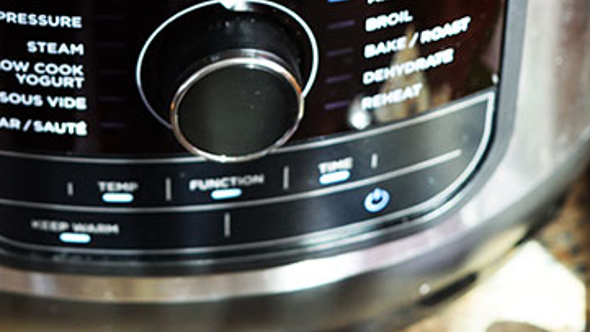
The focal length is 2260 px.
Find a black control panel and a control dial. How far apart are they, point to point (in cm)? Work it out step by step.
Black control panel: pixel (213, 0), depth ≈ 59.4 cm
Control dial: pixel (229, 77), depth ≈ 58.9 cm
Gap across the image ≈ 2.0 cm
Depth gap = 59.4 - 58.9 = 0.5 cm
Total distance = sqrt(gap across the image^2 + depth gap^2) = sqrt(2.0^2 + 0.5^2) = 2.1 cm
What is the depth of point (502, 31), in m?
0.635
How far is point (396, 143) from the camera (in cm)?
63.6
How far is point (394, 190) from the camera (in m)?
0.645
